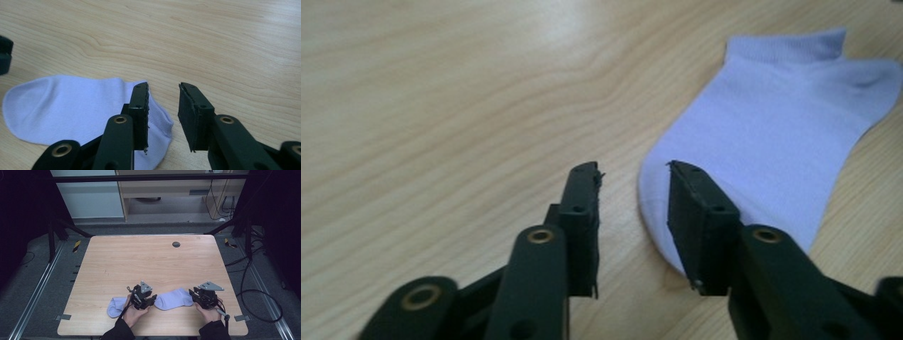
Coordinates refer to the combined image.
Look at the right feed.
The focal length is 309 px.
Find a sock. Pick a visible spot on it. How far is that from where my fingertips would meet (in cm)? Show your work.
Where the fingertips would meet: pixel (628, 190), depth ≈ 11.4 cm
Sock: pixel (770, 134), depth ≈ 16.1 cm
Ahead = object depth - fingertip depth = 16.1 - 11.4 = 4.7 cm
Right of the fingertips ≈ 7.9 cm
Down from the fingertips ≈ -2.6 cm
Distance = √(ahead² + right² + down²) = √(4.7² + 7.9² + (-2.6)²) = 9.6 cm
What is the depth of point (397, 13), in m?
0.195
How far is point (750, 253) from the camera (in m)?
0.065
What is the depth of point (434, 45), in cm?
18.3
